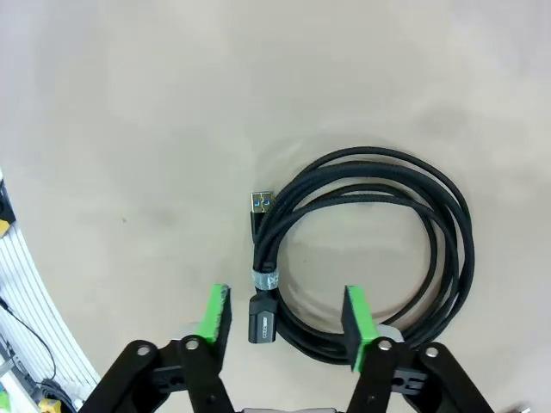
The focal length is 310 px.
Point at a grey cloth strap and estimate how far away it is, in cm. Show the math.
Pixel: (264, 281)
Opposite edges: (253, 280), (278, 279)
Size in the image = √((278 − 253)² + (280 − 279)²) = 25 px
Physical size ≈ 1.5 cm
Distance from the camera = focal length × physical size ÷ size in the image = 310 × 1.5 ÷ 25 = 18.6 cm
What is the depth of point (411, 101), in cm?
16.5
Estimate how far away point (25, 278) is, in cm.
45.2
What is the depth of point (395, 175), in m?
0.171
